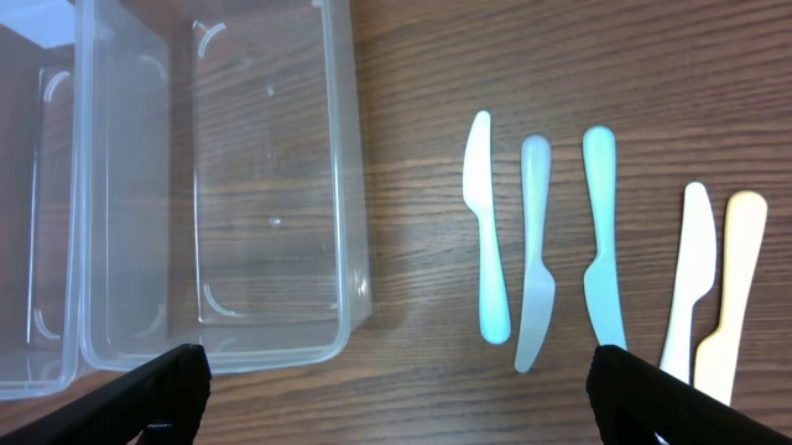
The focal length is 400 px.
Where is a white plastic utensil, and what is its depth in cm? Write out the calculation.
Location: (477, 171)
Edges: (473, 123), (495, 343)
Apparent size = √((495 − 473)² + (343 − 123)²) = 221 px
Actual size ≈ 17.0 cm
Depth = focal length × actual size / apparent size = 400 × 17.0 / 221 = 30.8 cm
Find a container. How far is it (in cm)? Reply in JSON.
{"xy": [224, 261], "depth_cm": 35.6}
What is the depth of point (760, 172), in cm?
27.1
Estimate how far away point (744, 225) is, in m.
0.27
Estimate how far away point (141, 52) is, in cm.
34.8
